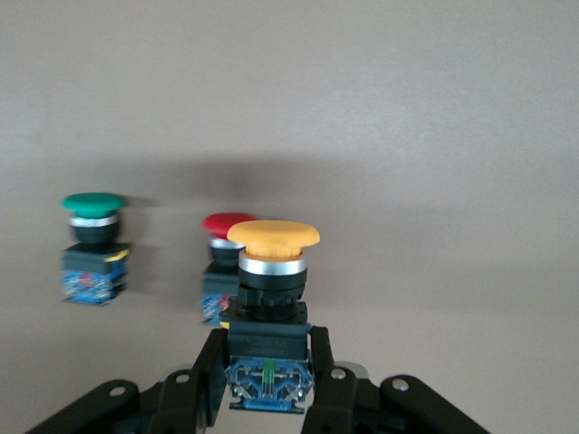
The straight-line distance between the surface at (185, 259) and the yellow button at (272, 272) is 157 millimeters.
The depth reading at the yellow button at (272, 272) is 137 millimeters.
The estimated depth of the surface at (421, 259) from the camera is 265 millimeters.
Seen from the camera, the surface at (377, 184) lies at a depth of 256 millimeters.
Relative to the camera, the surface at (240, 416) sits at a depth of 300 millimeters.
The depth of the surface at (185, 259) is 274 millimeters.
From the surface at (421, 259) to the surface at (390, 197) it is 54 millimeters.
